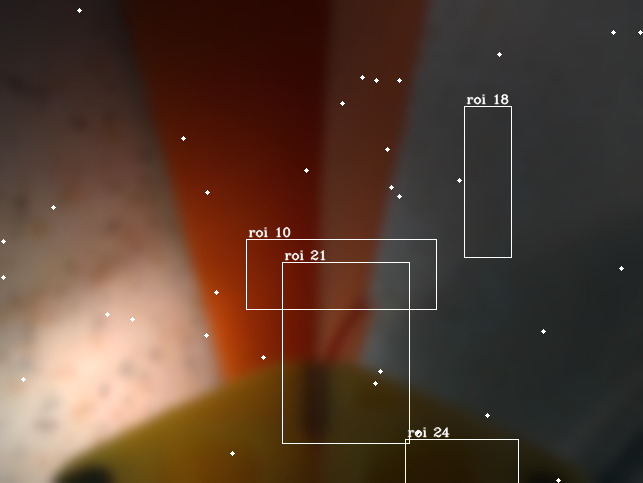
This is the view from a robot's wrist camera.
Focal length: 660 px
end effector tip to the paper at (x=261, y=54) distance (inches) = 2.1
